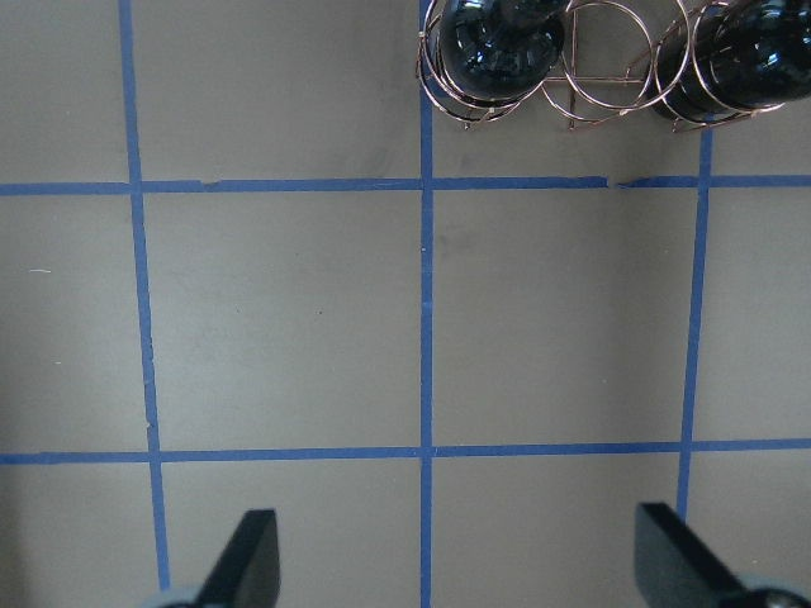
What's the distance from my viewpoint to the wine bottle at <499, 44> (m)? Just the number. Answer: 0.308
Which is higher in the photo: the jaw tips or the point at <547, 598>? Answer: the jaw tips
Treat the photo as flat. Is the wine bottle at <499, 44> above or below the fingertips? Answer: above
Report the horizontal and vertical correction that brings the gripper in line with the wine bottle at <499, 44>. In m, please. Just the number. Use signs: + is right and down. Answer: [0.036, -0.180]
